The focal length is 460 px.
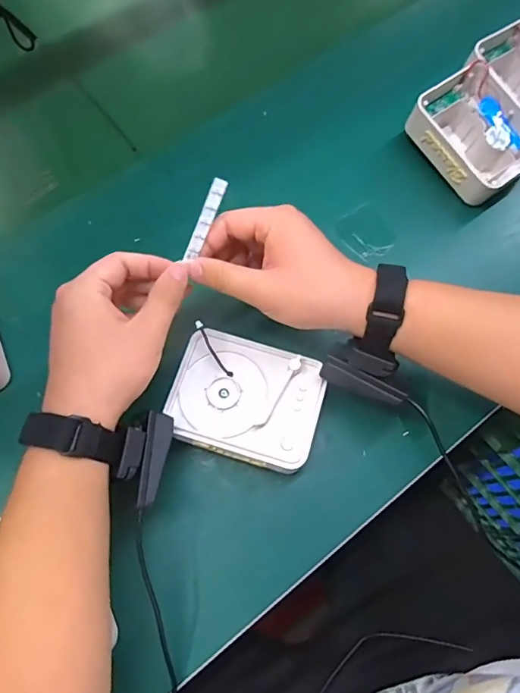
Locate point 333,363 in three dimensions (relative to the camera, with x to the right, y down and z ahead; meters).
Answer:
(0.059, 0.014, 0.373)

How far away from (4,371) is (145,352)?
0.566 feet

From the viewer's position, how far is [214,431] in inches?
15.00

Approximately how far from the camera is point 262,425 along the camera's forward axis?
380mm

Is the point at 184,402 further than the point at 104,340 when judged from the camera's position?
Yes

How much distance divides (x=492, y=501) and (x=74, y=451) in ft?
1.747

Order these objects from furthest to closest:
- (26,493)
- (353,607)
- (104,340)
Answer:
(353,607)
(104,340)
(26,493)

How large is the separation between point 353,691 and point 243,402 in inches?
13.05

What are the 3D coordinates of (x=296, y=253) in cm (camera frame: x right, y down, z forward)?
(2.7, -6.9, 34.2)

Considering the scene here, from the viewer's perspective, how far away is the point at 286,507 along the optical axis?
0.408 meters

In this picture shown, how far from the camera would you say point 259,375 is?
0.401m

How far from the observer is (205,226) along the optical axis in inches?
13.98

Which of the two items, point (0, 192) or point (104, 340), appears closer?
point (104, 340)

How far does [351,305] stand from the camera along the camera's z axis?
33.9cm

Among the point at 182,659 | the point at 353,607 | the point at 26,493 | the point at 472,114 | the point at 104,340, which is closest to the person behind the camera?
the point at 26,493

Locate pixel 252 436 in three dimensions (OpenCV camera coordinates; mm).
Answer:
(-6, 75, 384)

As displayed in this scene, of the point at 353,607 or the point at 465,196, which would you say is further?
the point at 353,607

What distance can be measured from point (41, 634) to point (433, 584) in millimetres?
478

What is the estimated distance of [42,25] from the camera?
0.701m

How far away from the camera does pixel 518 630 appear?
20.40 inches

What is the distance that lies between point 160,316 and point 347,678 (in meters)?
0.423

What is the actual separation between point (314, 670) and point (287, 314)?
0.462 m

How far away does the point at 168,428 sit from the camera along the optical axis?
14.13 inches
